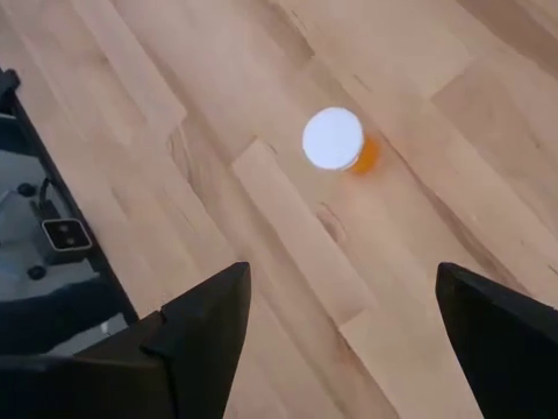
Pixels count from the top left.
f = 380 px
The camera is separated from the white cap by 27.0 cm.
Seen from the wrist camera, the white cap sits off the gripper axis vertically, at 1.3 cm up.
